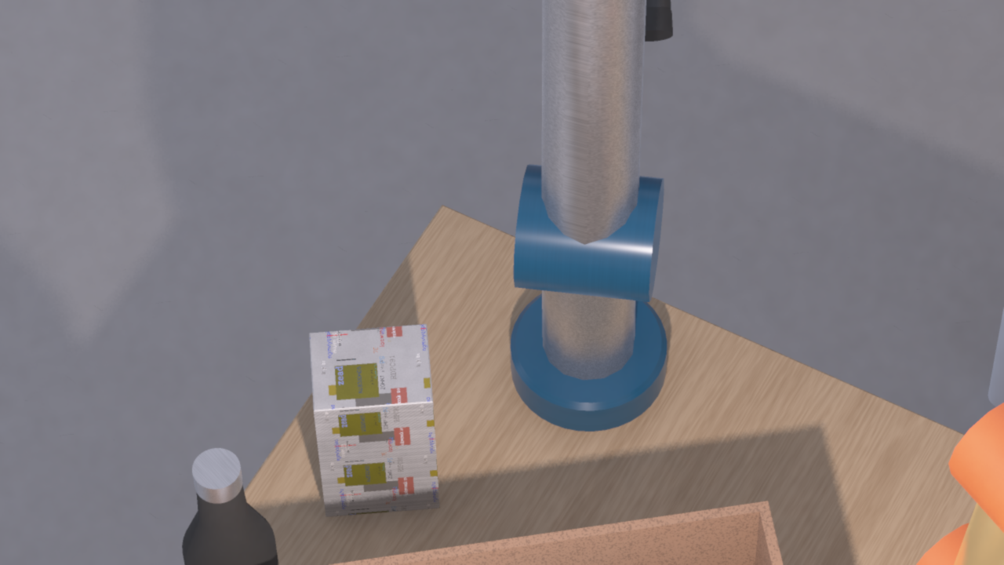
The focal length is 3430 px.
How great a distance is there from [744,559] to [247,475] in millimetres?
1030

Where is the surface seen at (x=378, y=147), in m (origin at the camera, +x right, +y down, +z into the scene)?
(-0.122, -0.133, 3.386)

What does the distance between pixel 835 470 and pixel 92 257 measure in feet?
3.709

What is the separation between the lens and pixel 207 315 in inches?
128.92

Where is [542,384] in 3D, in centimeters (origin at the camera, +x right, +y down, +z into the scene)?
(2.8, 7.1, 239.2)

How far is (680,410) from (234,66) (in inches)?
45.02

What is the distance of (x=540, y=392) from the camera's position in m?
2.391

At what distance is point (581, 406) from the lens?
93.82 inches

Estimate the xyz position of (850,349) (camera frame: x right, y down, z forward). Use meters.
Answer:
(0.329, 0.063, 3.240)

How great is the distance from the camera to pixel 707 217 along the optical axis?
10.926 feet

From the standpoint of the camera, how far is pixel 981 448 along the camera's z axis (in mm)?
2015

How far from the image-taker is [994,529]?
6.688 ft

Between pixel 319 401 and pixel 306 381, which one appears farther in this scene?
pixel 306 381

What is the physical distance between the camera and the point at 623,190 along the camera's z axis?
223.4 centimetres

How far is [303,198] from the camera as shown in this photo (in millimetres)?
3352

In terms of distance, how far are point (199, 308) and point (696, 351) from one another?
36.86 inches

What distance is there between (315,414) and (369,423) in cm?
3.8

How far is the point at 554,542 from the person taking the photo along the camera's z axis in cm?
216.4

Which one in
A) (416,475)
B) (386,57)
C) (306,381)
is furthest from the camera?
(386,57)

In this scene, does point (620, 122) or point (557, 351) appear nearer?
point (620, 122)

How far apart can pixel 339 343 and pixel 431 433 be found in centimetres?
8.6

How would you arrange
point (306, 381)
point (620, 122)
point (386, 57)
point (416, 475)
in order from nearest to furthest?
point (620, 122) → point (416, 475) → point (306, 381) → point (386, 57)

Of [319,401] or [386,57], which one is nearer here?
[319,401]
